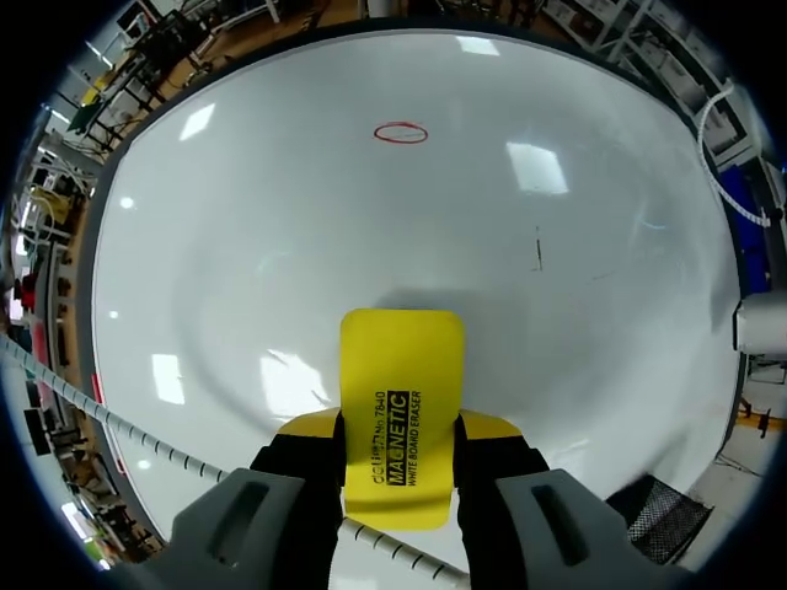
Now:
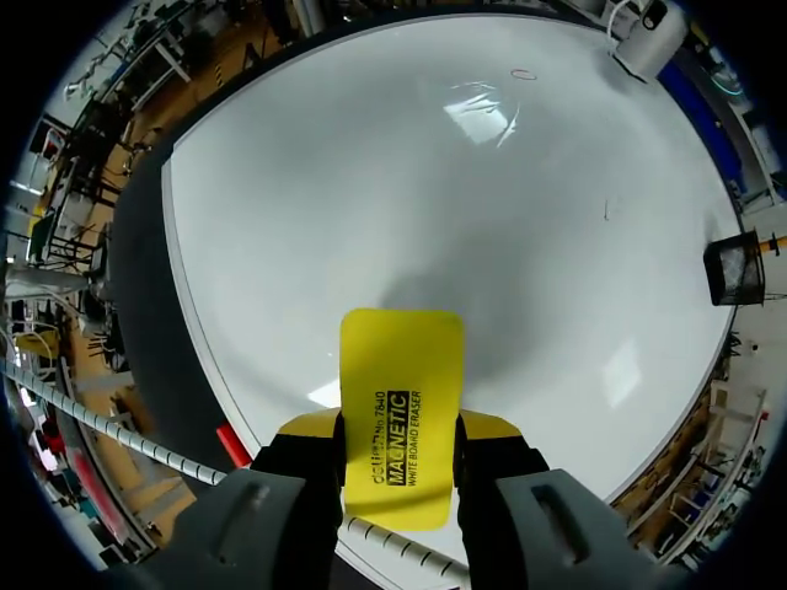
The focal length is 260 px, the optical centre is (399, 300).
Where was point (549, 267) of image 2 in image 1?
[230, 423]
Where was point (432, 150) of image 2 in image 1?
[191, 255]
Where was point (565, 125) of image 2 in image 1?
[387, 245]
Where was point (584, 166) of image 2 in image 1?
hidden
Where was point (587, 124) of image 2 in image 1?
[459, 248]
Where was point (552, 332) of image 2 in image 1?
[224, 468]
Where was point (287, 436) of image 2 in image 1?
on the gripper
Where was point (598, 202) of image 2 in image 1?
hidden
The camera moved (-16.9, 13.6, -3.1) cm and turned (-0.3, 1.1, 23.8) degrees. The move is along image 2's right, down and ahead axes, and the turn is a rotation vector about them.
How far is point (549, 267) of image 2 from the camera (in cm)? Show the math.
In image 1: (230, 423)
Lens distortion: too large to triangulate
Estimated depth: about 15.3 cm
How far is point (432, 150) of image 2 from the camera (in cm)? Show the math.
In image 1: (191, 255)
Lens distortion: too large to triangulate
Estimated depth: about 16.1 cm
